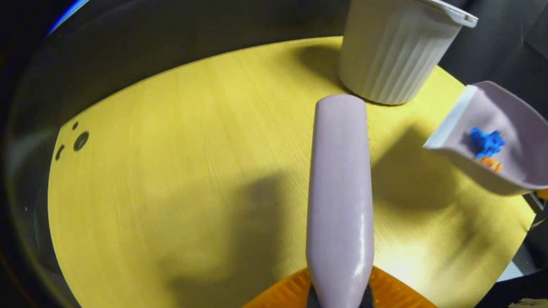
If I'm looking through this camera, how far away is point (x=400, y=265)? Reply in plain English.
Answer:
From where the picture was taken, point (x=400, y=265) is about 22.6 cm away.
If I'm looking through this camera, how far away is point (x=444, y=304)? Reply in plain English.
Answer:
From where the picture was taken, point (x=444, y=304) is about 17.4 cm away.
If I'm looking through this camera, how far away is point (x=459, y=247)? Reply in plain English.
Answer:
From where the picture was taken, point (x=459, y=247) is about 22.4 cm away.
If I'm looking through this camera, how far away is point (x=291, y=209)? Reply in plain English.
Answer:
From where the picture was taken, point (x=291, y=209) is about 29.2 cm away.
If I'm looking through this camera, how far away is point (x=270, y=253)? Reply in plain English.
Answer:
From where the picture was taken, point (x=270, y=253) is about 25.5 cm away.
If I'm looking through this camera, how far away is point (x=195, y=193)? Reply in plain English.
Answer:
From where the picture was taken, point (x=195, y=193) is about 31.2 cm away.
